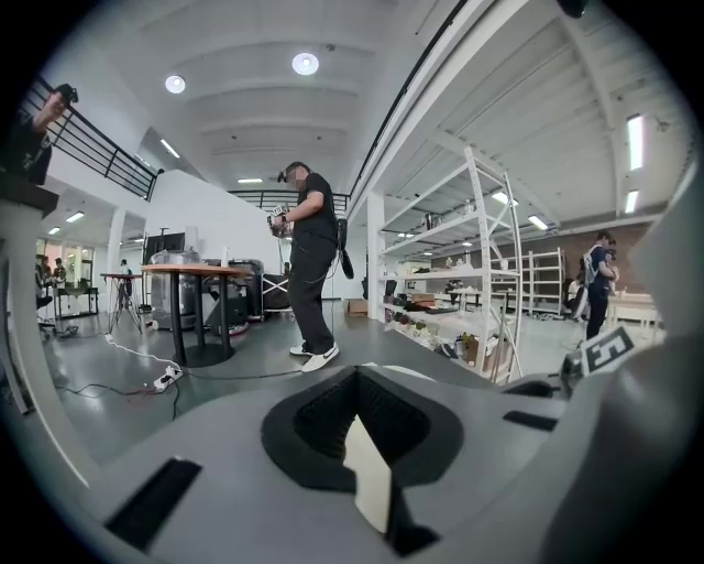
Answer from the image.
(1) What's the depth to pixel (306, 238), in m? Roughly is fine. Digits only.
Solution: 1.18
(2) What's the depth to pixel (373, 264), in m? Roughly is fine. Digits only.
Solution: 2.86
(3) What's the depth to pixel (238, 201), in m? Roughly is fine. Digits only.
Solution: 3.05
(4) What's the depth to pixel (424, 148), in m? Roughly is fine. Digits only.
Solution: 1.89
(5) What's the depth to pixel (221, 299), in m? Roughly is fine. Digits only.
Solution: 1.18
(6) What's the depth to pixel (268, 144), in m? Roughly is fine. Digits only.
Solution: 4.53
